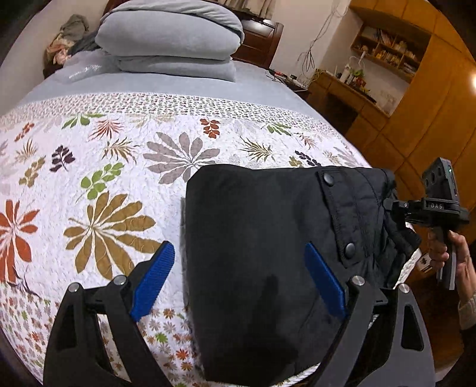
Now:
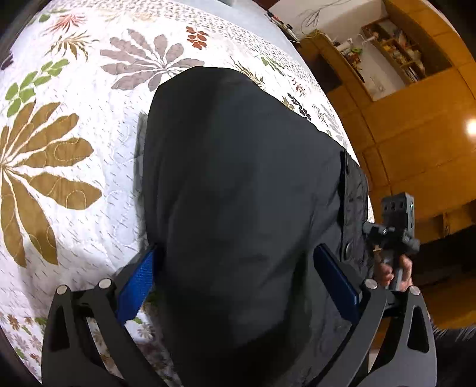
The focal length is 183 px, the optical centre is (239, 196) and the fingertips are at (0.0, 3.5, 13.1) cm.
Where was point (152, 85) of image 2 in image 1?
[185, 177]
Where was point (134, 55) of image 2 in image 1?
[167, 155]
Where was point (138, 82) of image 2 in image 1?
[176, 176]
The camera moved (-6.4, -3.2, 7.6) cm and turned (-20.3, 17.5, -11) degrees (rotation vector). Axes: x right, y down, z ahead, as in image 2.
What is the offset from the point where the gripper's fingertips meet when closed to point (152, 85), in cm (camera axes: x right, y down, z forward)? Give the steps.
Match in image 1: (185, 177)
Lens distortion: too large to triangulate
Depth by eye ≈ 16.6 cm
Right of the camera ≈ -10.0 cm
Down from the camera ≈ -12.8 cm
Offset = (right, down, depth) − fingertips = (-10.0, -12.8, 16.6) − (0.0, 3.5, 13.1) = (-10.0, -16.3, 3.5) cm
Between the fingers? no
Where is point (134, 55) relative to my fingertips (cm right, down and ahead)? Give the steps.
Match in image 1: (167, 155)
Lens distortion: too large to triangulate
Depth by eye ≈ 15.9 cm
Right of the camera ≈ -14.1 cm
Down from the camera ≈ -18.8 cm
Offset = (right, down, depth) − fingertips = (-14.1, -18.8, 15.9) − (0.0, 3.5, 13.1) = (-14.1, -22.3, 2.8) cm
Between the fingers? no
